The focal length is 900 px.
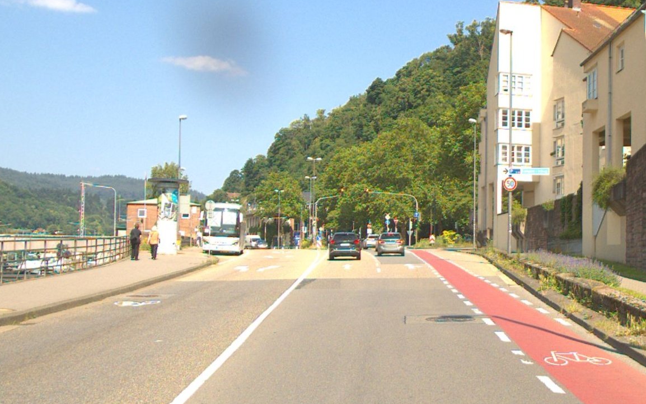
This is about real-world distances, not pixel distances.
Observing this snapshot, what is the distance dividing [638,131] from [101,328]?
26.4m

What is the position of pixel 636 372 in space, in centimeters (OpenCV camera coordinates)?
(347, 180, 976)

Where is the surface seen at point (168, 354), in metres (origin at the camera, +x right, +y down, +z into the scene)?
(-1.94, 1.83, 11.51)

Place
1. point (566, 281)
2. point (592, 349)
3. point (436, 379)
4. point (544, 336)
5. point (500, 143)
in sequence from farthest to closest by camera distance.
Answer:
point (500, 143) > point (566, 281) > point (544, 336) > point (592, 349) > point (436, 379)

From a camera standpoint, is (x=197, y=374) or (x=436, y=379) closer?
(x=436, y=379)

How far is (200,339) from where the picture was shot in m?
13.1

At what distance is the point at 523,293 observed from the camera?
20.5m

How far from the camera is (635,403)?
800cm

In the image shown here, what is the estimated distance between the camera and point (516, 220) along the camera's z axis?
60.7 meters

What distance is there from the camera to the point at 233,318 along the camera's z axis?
16320 millimetres

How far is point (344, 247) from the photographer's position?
49555 mm

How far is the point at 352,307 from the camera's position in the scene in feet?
58.3

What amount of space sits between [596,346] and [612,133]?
95.8 ft

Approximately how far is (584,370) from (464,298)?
968 centimetres

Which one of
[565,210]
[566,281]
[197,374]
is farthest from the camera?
[565,210]

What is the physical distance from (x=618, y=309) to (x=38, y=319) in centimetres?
1033

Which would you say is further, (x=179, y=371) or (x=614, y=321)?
(x=614, y=321)

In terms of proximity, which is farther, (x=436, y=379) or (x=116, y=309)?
(x=116, y=309)

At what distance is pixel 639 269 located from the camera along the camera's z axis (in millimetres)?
27037

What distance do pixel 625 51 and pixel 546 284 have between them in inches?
801

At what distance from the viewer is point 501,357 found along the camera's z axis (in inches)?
429

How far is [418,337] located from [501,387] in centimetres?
418

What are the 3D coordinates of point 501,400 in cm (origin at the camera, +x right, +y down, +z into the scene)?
(161, 171, 802)
